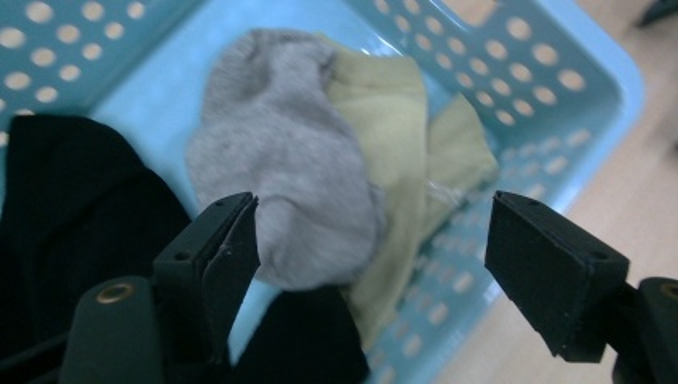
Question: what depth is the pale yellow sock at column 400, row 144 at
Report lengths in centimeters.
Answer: About 18.1cm.

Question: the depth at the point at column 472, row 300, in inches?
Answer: About 4.6in.

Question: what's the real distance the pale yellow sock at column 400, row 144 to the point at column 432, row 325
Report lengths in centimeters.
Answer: About 9.2cm.

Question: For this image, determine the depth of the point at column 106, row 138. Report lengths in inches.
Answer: About 7.0in.

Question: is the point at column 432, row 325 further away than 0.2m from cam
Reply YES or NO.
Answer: NO.

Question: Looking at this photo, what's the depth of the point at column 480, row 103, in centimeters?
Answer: About 19.0cm.

